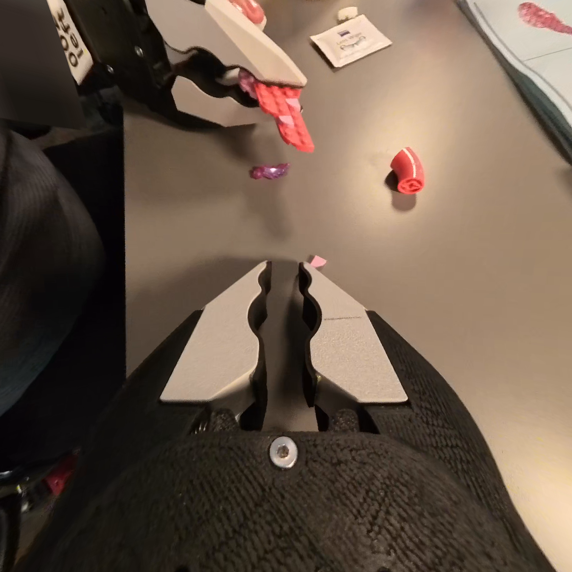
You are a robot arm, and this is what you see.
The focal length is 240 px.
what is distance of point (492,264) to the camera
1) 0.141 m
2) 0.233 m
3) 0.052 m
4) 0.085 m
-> 1
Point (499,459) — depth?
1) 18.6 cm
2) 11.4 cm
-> 2
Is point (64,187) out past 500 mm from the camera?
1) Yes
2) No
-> 2
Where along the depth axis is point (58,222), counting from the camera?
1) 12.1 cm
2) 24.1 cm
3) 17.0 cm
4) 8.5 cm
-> 2
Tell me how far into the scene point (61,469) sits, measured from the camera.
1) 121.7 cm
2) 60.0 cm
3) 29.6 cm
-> 3
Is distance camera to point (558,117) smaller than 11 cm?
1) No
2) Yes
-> 1
